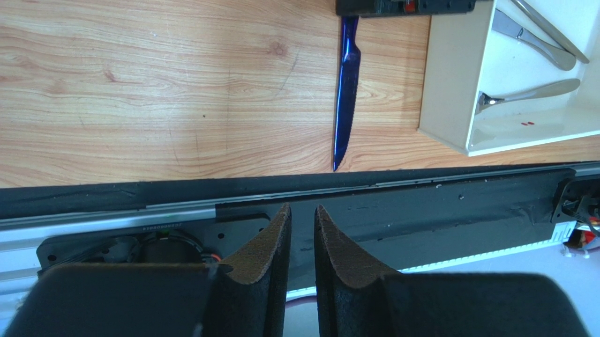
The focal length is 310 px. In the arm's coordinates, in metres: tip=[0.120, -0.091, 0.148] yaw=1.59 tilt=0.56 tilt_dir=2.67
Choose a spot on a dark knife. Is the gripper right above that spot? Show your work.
Dark knife: at (348, 49)
Going straight down, the gripper lands at: (259, 133)
Error right in the picture: about 0.083 m
Error up in the picture: about 0.072 m
Picture right, in the arm's axes = (cos(yaw), sin(yaw)) = (cos(1.59), sin(1.59)) = (-0.019, 1.000)
Picture up, in the arm's axes = (-sin(yaw), cos(yaw)) = (-1.000, -0.019)
Move = error right * picture right + error up * picture up = 0.083 * (-0.019, 1.000) + 0.072 * (-1.000, -0.019) = (-0.074, 0.082) m
Target = tip + move = (0.120, -0.091) + (-0.074, 0.082) = (0.046, -0.009) m
Distance to move = sqrt((-0.074)^2 + 0.082^2) = 0.110 m
Lined up (within 0.02 m)? 0.110 >= 0.02, so no
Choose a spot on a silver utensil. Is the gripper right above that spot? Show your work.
Silver utensil: at (561, 57)
Going straight down, the gripper lands at: (259, 133)
Error right in the picture: about 0.342 m
Error up in the picture: about 0.067 m
Picture right, in the arm's axes = (cos(yaw), sin(yaw)) = (cos(1.59), sin(1.59)) = (-0.019, 1.000)
Picture up, in the arm's axes = (-sin(yaw), cos(yaw)) = (-1.000, -0.019)
Move = error right * picture right + error up * picture up = 0.342 * (-0.019, 1.000) + 0.067 * (-1.000, -0.019) = (-0.073, 0.341) m
Target = tip + move = (0.120, -0.091) + (-0.073, 0.341) = (0.047, 0.250) m
Distance to move = sqrt((-0.073)^2 + 0.341^2) = 0.349 m
Lined up (within 0.02 m)? 0.349 >= 0.02, so no
